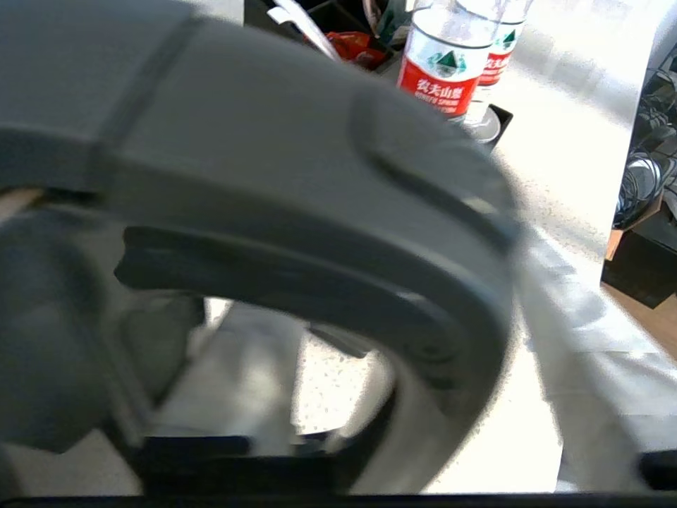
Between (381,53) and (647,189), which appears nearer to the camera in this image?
(381,53)

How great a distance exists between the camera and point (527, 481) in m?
0.25

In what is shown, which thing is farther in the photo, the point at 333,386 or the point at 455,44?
the point at 455,44

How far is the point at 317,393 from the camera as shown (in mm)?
268

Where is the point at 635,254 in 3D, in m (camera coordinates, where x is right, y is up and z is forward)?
(0.936, -0.001, 1.380)

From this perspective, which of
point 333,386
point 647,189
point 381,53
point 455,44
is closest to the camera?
point 333,386

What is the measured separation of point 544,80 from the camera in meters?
0.61

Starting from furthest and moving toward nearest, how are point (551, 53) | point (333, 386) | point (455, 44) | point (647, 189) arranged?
point (647, 189) > point (551, 53) > point (455, 44) > point (333, 386)

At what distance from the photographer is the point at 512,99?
55.5 centimetres

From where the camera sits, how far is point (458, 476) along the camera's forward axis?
0.25m

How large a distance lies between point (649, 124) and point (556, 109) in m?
1.28

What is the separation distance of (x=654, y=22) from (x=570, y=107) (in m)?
0.54

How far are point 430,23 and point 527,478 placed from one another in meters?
0.30

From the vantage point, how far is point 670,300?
149.6cm

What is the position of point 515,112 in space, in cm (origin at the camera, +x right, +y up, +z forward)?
(21.2, 16.9, 53.7)

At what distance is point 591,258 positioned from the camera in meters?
0.39

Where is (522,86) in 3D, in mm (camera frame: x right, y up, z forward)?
(242, 220, 587)

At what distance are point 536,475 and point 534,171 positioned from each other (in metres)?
0.31

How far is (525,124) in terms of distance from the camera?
20.51 inches

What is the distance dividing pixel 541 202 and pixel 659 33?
3.762ft

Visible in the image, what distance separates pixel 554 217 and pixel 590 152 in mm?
151

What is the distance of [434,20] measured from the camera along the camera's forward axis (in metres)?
0.32

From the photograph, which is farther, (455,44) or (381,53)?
(381,53)
